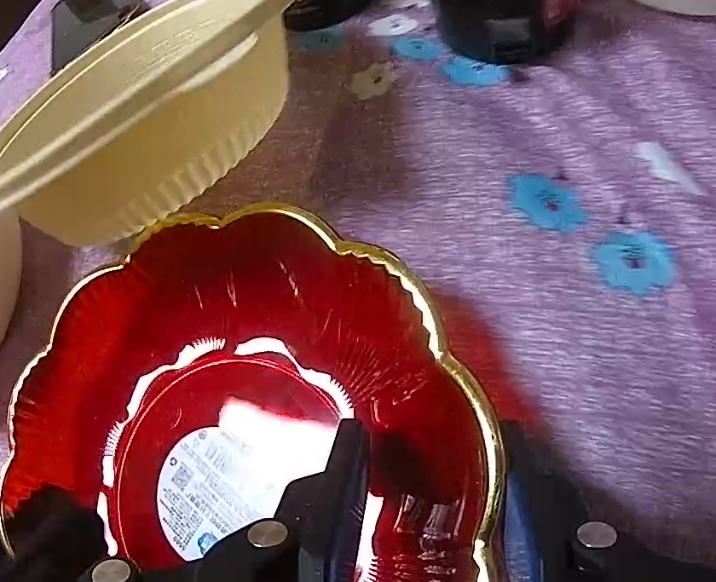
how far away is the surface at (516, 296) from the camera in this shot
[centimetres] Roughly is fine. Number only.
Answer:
14
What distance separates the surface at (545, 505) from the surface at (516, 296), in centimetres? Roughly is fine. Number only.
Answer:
6
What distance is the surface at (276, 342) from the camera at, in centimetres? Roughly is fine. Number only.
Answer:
15
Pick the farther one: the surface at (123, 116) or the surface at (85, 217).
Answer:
surface at (85, 217)
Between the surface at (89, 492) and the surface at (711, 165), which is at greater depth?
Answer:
surface at (89, 492)
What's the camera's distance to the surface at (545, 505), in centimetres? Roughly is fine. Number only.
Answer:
8
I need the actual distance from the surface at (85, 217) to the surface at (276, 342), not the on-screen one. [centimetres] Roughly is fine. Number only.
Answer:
7
